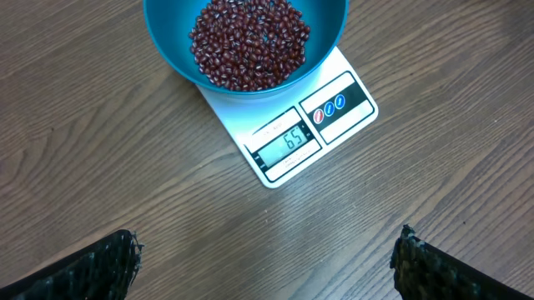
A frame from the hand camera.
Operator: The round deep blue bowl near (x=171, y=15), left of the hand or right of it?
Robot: left
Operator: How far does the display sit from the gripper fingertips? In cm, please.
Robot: 20.2cm
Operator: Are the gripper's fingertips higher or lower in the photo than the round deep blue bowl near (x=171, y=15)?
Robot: lower
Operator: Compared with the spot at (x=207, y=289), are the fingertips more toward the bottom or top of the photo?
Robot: top
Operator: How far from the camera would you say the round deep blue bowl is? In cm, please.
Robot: 25.2cm
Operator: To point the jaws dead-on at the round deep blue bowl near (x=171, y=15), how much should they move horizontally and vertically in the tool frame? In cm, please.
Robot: 9.0cm left; 7.5cm up
